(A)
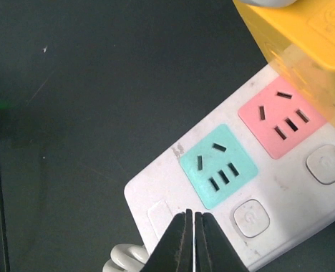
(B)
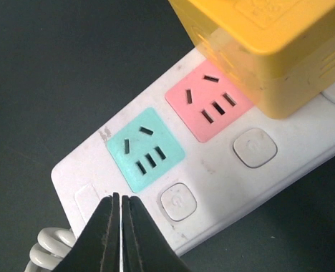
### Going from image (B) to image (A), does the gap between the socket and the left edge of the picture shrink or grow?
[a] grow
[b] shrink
a

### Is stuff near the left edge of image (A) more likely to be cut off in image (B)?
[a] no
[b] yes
b

